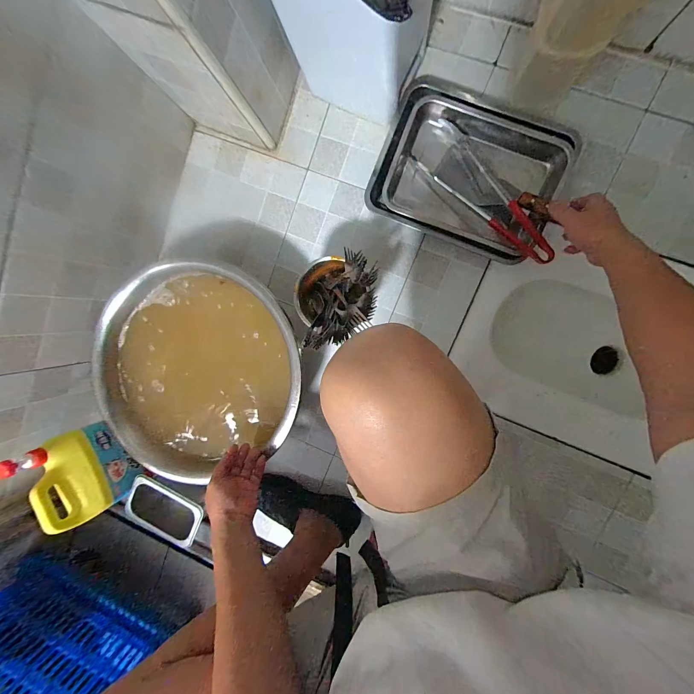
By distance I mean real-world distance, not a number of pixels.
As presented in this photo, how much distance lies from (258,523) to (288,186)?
0.823 m

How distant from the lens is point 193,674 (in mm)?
372

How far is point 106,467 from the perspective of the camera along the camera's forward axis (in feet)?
2.008

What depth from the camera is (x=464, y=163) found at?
59.0 centimetres

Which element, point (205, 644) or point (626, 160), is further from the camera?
point (626, 160)

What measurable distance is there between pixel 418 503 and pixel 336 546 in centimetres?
51.2

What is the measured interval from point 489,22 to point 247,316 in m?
0.757

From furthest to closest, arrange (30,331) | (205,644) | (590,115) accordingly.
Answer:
(590,115)
(30,331)
(205,644)

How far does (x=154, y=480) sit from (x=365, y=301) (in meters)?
0.604

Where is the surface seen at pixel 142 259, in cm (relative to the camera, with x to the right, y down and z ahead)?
(-47.3, -20.2, 69.4)

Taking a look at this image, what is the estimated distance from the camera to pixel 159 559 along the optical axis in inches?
31.09

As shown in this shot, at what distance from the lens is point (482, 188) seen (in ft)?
1.921

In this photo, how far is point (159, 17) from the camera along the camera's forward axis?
1.287ft

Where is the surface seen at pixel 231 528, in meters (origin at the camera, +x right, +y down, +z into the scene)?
(-0.184, 0.290, 0.479)

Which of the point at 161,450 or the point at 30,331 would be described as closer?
the point at 30,331

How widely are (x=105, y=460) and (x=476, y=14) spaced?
115.6 cm

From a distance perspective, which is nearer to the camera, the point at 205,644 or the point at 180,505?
the point at 205,644

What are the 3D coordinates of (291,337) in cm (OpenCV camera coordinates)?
(-10.6, -1.8, 57.3)

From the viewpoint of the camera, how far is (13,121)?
468mm

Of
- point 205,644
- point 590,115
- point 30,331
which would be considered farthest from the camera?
point 590,115

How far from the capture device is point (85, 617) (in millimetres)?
619

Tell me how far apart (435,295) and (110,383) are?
736 mm

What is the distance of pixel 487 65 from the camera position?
0.597 m
